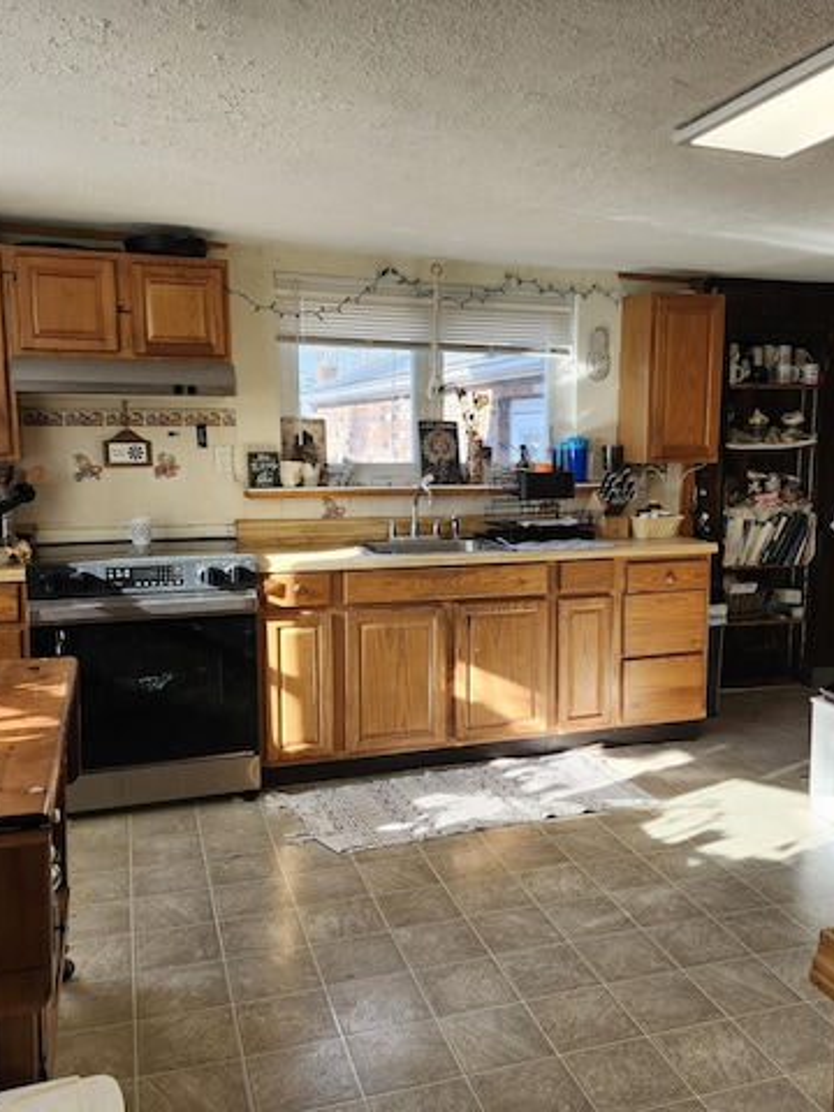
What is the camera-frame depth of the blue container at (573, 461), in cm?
500.0
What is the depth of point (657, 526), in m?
4.947
